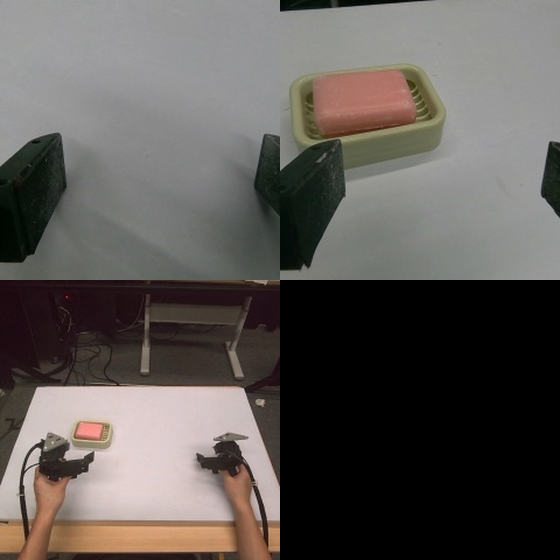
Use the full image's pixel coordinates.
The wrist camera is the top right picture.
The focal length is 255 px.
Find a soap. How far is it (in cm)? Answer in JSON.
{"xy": [363, 102], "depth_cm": 19.3}
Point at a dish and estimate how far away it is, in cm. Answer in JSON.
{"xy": [363, 144], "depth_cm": 19.2}
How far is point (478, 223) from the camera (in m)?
0.190
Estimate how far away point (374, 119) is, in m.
0.193
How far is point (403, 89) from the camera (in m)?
0.205
